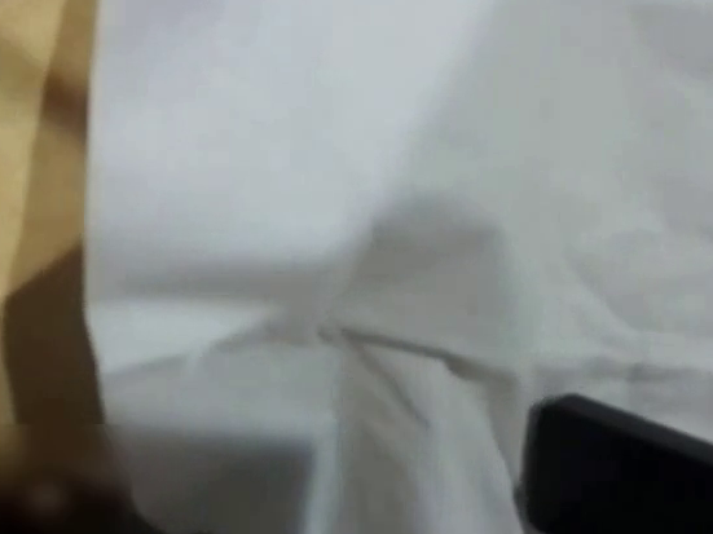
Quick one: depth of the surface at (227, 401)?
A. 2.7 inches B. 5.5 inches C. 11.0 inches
B.
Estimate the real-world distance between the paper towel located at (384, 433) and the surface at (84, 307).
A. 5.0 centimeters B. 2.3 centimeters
A.
